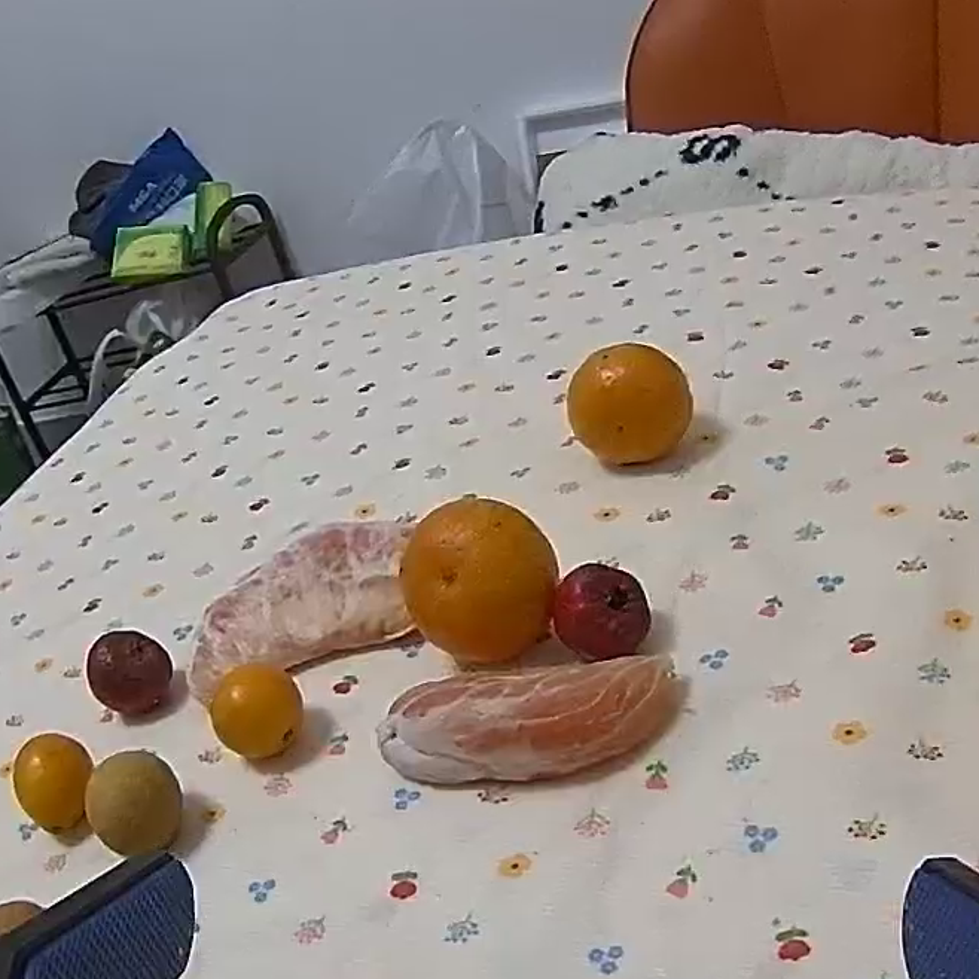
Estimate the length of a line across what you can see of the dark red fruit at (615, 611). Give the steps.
Real size ≈ 2.4 cm
Edges: (552, 611), (649, 611)
Size in the image = 649 − 552 = 97 px
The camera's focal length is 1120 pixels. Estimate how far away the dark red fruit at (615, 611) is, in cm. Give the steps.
Distance = focal length × real size / size in the image = 1120 × 2.4 / 97 = 27.7 cm
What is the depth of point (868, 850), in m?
0.219
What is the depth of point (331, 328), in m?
0.536
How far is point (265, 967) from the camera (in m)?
0.233
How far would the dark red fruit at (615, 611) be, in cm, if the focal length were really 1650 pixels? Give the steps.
Distance = focal length × real size / size in the image = 1650 × 2.4 / 97 = 40.8 cm
